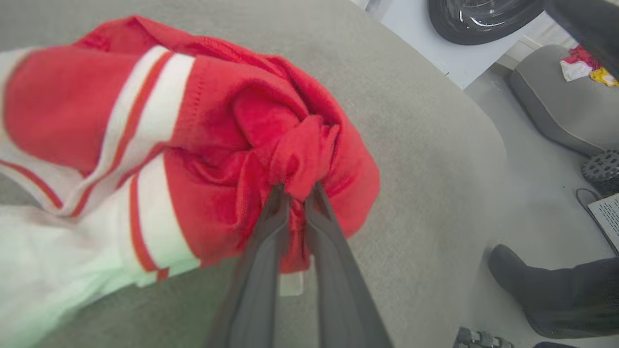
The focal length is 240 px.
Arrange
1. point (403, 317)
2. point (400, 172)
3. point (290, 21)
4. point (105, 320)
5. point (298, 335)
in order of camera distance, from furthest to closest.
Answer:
1. point (290, 21)
2. point (400, 172)
3. point (403, 317)
4. point (298, 335)
5. point (105, 320)

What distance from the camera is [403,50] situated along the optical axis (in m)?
0.379

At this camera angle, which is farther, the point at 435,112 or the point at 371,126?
the point at 435,112

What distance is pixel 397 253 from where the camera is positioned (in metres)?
0.186

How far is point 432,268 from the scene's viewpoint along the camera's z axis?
0.637 feet

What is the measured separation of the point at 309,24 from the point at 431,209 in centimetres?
27.0

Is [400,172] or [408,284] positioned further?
[400,172]

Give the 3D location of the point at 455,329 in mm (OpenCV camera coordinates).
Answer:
(115, 127, 176)

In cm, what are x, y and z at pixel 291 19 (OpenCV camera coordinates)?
(-2.1, -18.7, 29.8)

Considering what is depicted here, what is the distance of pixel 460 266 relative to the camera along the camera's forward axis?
0.208 meters

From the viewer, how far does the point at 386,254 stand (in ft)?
0.593

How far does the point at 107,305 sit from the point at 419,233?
0.708ft

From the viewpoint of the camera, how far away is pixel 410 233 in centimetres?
20.1

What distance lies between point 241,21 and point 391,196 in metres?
0.242

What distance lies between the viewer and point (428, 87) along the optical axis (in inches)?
13.57

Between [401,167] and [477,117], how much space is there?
0.223 meters

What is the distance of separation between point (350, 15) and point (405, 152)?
0.263 m

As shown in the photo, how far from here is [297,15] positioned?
1.023ft

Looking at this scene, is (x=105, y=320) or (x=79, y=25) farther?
(x=79, y=25)

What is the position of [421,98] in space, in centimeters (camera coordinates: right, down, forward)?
(15.6, -9.3, 32.0)

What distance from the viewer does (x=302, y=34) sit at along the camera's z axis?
0.936 ft

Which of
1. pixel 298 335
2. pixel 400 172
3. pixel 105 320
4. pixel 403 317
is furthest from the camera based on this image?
pixel 400 172

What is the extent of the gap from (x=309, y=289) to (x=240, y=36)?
0.241 metres
